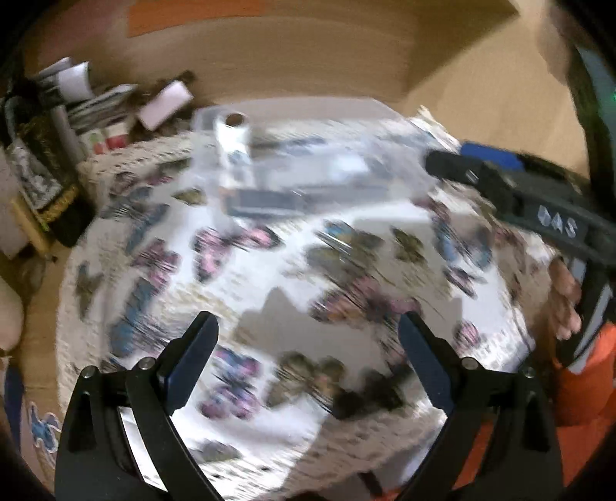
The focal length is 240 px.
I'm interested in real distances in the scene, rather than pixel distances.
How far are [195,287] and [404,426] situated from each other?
0.612 feet

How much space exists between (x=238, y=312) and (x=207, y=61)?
35.6cm

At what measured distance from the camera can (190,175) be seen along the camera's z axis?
0.833 ft

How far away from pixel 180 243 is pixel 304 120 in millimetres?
260

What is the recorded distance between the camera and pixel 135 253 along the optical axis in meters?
0.178

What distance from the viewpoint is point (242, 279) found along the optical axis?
18.1cm

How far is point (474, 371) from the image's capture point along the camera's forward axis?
58mm

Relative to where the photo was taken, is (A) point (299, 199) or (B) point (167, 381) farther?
(A) point (299, 199)

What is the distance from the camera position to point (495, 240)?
0.767ft

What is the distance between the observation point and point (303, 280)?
187mm

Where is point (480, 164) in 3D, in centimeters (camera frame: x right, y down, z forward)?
(9.5, -4.7, 9.8)

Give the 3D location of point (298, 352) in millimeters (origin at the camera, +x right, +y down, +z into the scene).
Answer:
(-6, 69, 150)

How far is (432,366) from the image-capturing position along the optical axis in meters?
0.072

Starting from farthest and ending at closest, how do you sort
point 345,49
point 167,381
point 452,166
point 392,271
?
1. point 345,49
2. point 392,271
3. point 452,166
4. point 167,381

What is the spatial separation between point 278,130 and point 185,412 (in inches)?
14.04

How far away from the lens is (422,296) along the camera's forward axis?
18.5 centimetres

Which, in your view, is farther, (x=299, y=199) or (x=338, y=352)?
(x=299, y=199)
